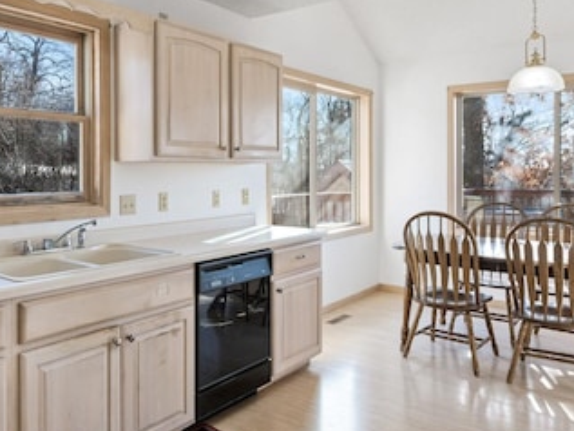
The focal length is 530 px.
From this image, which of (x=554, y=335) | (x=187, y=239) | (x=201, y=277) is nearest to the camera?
(x=201, y=277)

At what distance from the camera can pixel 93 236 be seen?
9.02 ft

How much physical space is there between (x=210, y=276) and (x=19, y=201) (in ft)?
3.29

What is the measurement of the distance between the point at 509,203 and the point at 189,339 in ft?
12.1

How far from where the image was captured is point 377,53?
5.52 m

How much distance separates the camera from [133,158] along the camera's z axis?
2713 mm

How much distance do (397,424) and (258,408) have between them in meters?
0.74

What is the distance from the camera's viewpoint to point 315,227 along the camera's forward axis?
4.84 metres

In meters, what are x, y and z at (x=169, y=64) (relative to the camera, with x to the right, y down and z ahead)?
(-0.64, -0.82, 2.81)

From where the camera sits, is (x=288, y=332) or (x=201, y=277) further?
(x=288, y=332)

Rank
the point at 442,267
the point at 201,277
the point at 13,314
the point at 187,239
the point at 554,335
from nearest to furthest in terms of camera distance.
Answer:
the point at 13,314 → the point at 201,277 → the point at 187,239 → the point at 442,267 → the point at 554,335

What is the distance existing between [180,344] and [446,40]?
397 centimetres

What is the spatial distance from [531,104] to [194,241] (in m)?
3.63

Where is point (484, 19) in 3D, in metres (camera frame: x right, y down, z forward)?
(1.72, -1.73, 4.73)

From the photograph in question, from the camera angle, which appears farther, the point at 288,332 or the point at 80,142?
the point at 288,332

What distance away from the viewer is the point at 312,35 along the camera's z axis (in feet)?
14.9

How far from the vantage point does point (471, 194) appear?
17.8 ft

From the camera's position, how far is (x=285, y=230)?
3.62m

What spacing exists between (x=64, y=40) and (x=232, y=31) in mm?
1322

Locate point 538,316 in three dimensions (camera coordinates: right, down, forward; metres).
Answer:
(1.49, 0.59, 3.39)

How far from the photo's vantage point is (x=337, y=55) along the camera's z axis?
4.92 meters

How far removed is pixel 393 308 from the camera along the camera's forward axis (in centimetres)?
515

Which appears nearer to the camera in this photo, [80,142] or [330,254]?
[80,142]
